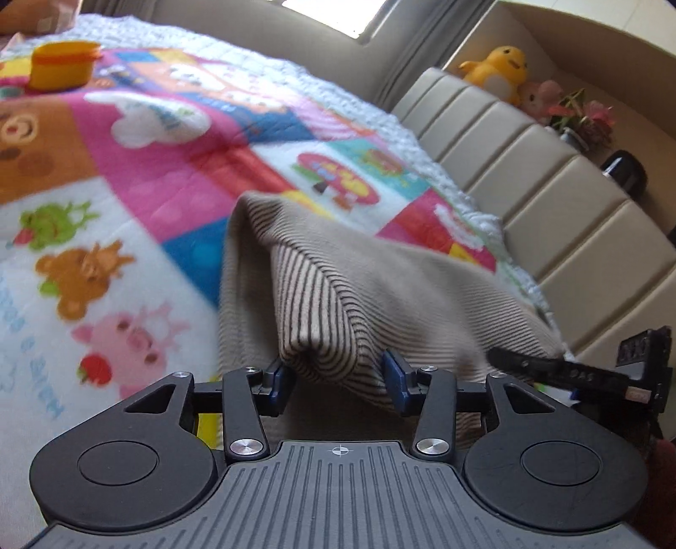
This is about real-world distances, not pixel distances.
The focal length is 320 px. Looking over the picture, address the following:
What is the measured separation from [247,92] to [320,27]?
165.6 cm

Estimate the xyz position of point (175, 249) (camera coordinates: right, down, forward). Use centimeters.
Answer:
(-11.5, -2.1, 20.2)

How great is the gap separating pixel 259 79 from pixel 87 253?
0.672 metres

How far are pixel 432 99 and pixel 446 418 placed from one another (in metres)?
1.316

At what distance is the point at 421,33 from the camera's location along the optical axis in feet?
5.188

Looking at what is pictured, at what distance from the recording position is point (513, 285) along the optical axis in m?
0.505

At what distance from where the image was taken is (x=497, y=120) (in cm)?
79.8

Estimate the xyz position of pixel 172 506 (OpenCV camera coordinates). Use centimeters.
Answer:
(-3.0, 4.0, 3.9)

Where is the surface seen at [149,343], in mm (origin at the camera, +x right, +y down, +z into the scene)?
(-103, 35, 147)

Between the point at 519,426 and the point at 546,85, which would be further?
the point at 546,85

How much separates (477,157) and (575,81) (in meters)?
1.062

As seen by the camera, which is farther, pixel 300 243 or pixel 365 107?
pixel 365 107

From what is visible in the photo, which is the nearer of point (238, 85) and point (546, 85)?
point (238, 85)

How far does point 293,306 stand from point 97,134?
27.0 cm

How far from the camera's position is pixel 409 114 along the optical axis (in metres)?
1.194

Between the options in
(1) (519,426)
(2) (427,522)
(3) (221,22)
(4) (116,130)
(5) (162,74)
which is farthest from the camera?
(3) (221,22)

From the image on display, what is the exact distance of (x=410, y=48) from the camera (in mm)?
1667

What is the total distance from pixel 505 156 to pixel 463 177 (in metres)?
0.153

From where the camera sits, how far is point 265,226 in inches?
7.04

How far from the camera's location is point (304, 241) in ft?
0.554

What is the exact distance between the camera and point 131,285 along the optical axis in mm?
162

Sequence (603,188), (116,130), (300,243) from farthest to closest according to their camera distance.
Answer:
1. (603,188)
2. (116,130)
3. (300,243)

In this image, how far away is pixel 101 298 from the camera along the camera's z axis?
14.4 centimetres
